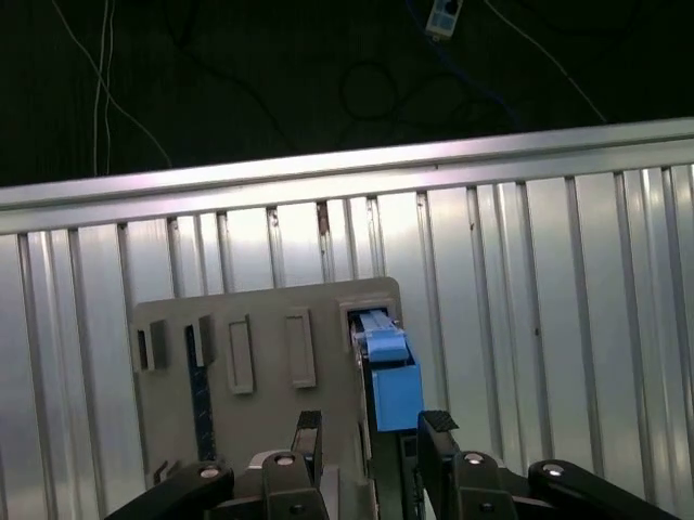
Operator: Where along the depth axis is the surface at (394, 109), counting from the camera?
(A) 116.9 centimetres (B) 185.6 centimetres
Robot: (A) 116.9 centimetres
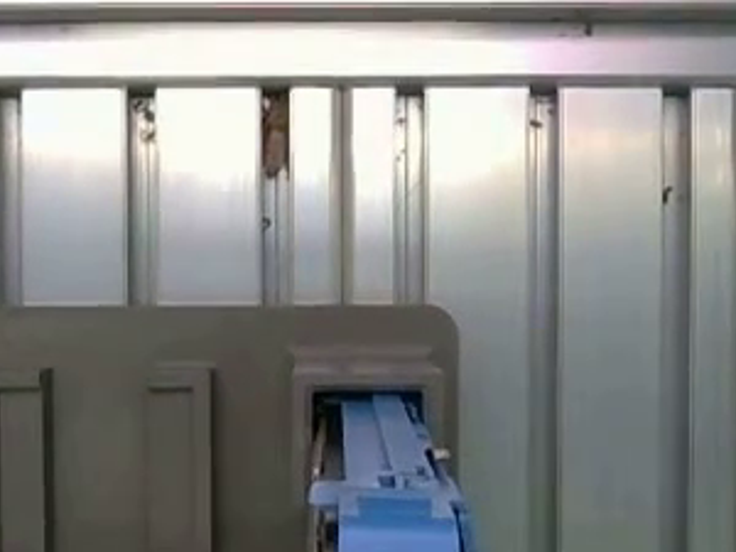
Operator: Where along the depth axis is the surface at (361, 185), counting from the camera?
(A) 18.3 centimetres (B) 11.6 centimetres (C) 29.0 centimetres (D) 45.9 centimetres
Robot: (C) 29.0 centimetres
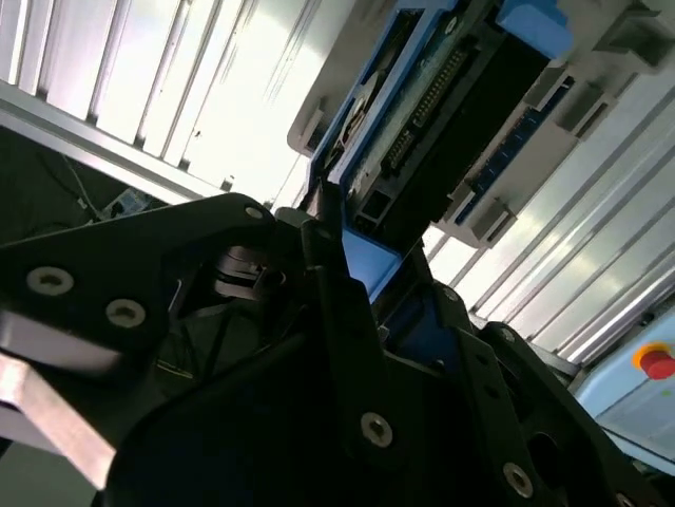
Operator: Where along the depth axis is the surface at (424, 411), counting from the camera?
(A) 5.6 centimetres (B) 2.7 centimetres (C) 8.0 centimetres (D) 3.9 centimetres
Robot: (C) 8.0 centimetres
